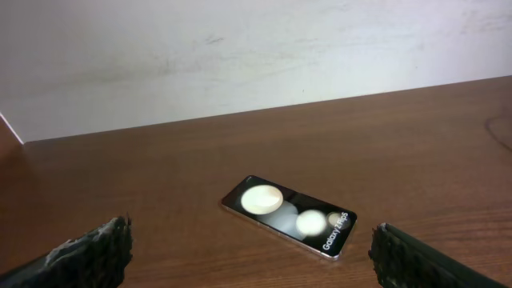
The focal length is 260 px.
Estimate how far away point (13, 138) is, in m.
0.62
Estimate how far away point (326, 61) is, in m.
0.58
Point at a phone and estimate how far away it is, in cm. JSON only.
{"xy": [310, 221], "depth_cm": 30.7}
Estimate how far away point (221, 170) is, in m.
0.43
